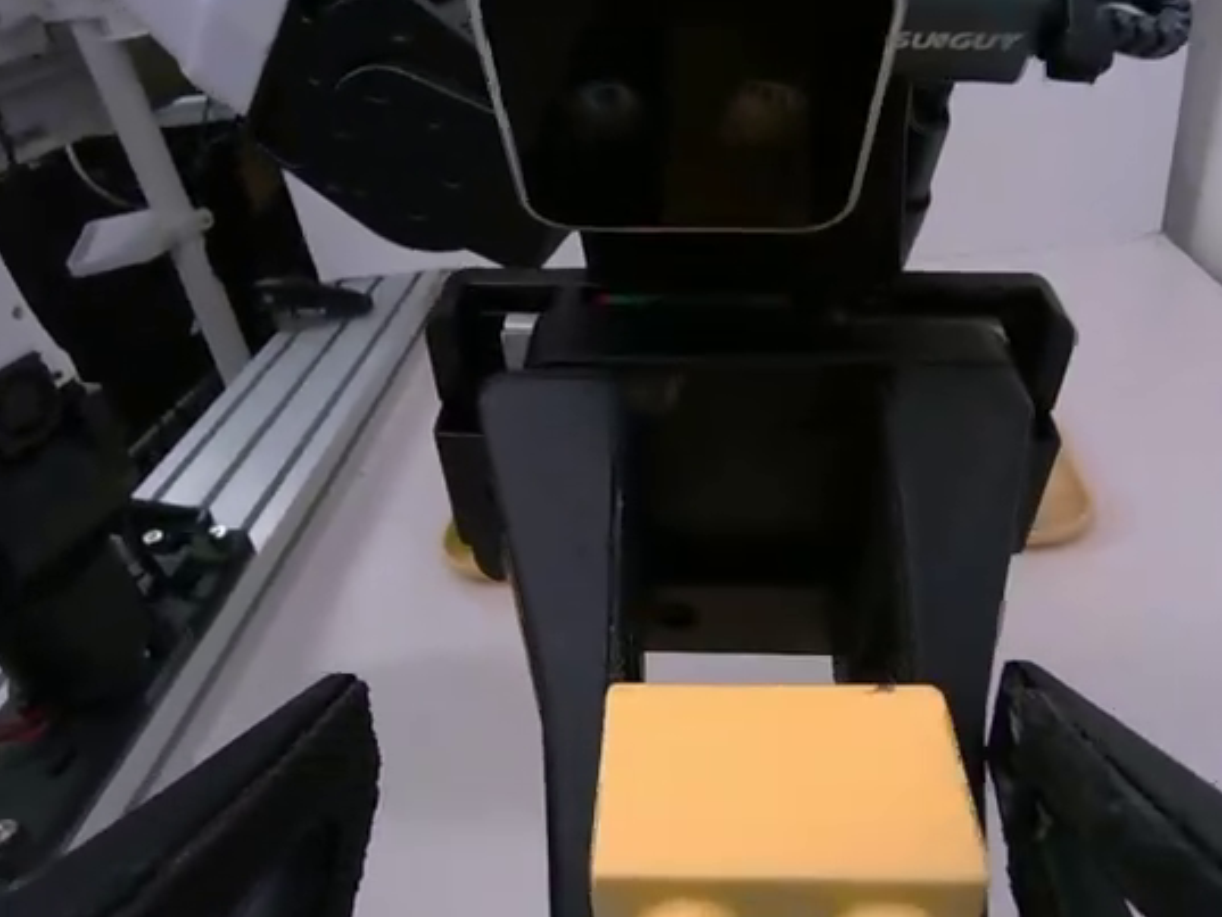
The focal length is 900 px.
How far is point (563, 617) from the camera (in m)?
0.106
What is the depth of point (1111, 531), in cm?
49.0
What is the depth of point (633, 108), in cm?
10.0
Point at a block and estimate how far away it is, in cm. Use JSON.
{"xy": [788, 804], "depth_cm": 7.5}
